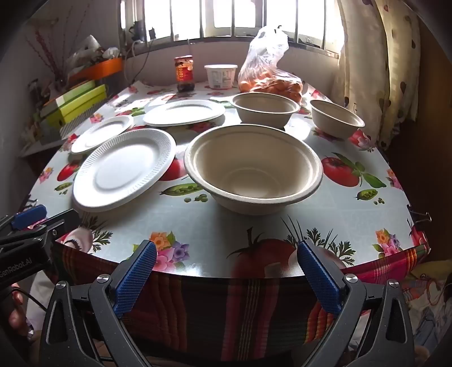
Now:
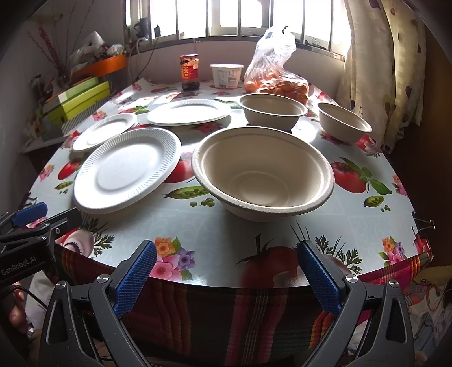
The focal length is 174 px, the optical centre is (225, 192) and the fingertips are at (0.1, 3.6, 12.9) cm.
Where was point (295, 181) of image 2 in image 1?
[285, 175]
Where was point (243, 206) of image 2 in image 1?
[234, 199]
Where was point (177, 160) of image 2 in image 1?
[172, 159]
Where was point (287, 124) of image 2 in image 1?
[280, 121]
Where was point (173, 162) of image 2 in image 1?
[168, 161]
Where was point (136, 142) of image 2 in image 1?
[133, 143]
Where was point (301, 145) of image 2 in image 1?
[291, 141]
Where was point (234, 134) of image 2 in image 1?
[226, 132]
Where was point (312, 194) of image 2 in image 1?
[301, 185]
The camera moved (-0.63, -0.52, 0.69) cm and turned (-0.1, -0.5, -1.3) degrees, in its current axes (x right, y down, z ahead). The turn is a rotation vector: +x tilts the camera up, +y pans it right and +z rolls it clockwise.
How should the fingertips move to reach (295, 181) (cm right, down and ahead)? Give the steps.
Same point in image 1: (285, 175)
Lens distortion: small
Without the rotation = (285, 175) rotated by (0.1, 0.5, 1.3) degrees = (287, 176)
Disparity in x = 287 - 295 = -8 px, too small to triangulate
Depth by eye ~ 18.1 cm
Right of the camera ~ 7.7 cm
Down from the camera ~ -1.2 cm
From the fingertips = (right, down, depth) - fingertips = (7.7, -1.2, 18.1) - (0.1, 3.6, 12.9) = (7.6, -4.8, 5.2) cm
Would closing now pinch that exact spot? no
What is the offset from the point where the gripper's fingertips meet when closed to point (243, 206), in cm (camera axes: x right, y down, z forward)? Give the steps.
Same point in image 1: (234, 199)
Lens distortion: small
Without the rotation = (234, 199) rotated by (0.1, 0.5, 1.3) degrees = (235, 199)
Disparity in x = 235 - 243 = -8 px, too small to triangulate
Depth by eye ~ 10.9 cm
Right of the camera = (x - centre x) * depth / focal length = (243 - 225) * 10.9 / 174 = 1.1 cm
Down from the camera = (y - centre y) * depth / focal length = (206 - 192) * 10.9 / 174 = 0.9 cm
From the fingertips = (right, down, depth) - fingertips = (1.1, 0.9, 10.9) - (0.1, 3.6, 12.9) = (1.0, -2.7, -2.0) cm
Would closing now pinch that exact spot? no
